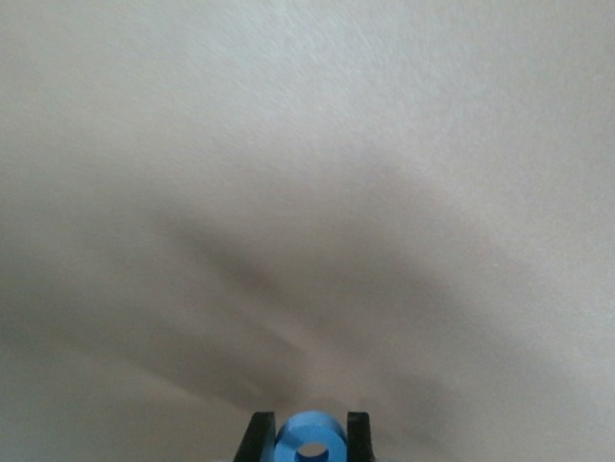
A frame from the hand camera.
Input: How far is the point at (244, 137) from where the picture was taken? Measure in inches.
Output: 6.2 inches
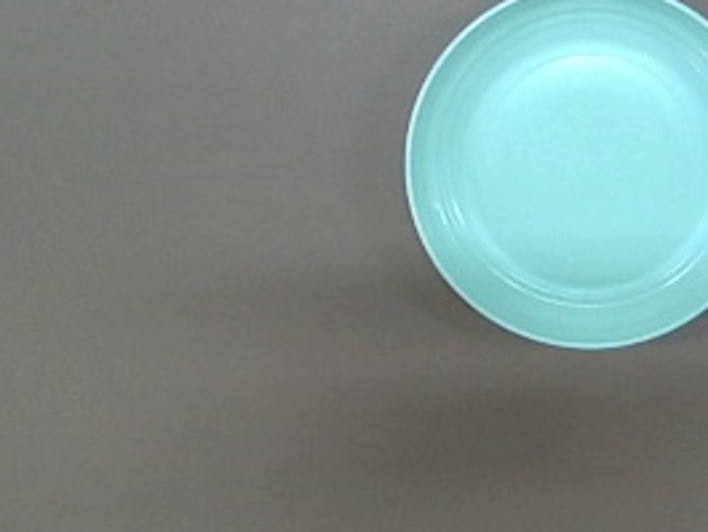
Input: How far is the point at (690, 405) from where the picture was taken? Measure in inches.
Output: 22.7 inches
